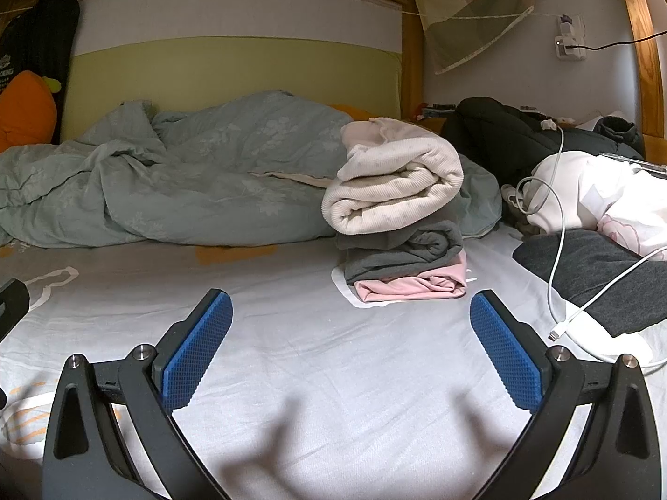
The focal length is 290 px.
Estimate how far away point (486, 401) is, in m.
0.147
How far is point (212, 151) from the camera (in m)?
0.661
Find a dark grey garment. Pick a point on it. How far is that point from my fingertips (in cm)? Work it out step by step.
Where the fingertips would meet: at (353, 287), depth ≈ 12.9 cm
Dark grey garment: at (428, 244), depth ≈ 29.6 cm
Ahead = object depth - fingertip depth = 29.6 - 12.9 = 16.7 cm
Right of the fingertips ≈ 8.1 cm
Down from the fingertips ≈ 0.1 cm
Total distance = sqrt(ahead^2 + right^2 + down^2) = sqrt(16.7^2 + 8.1^2 + 0.1^2) = 18.6 cm
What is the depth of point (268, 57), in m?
0.939
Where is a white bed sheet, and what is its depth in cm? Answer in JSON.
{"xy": [319, 398], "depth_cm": 16.3}
